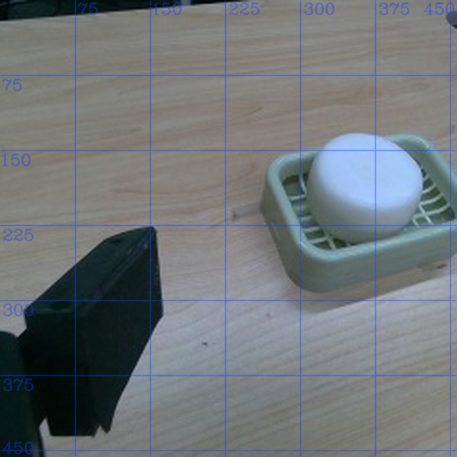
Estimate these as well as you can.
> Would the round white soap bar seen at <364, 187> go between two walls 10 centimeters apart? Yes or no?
Yes.
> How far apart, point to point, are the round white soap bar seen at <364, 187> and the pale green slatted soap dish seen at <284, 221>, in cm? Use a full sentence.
Taking depth into account, the round white soap bar seen at <364, 187> and the pale green slatted soap dish seen at <284, 221> are 4.9 centimeters apart.
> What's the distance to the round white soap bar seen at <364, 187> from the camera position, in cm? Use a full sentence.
The estimated depth of the round white soap bar seen at <364, 187> from the camera is 22.7 centimeters.
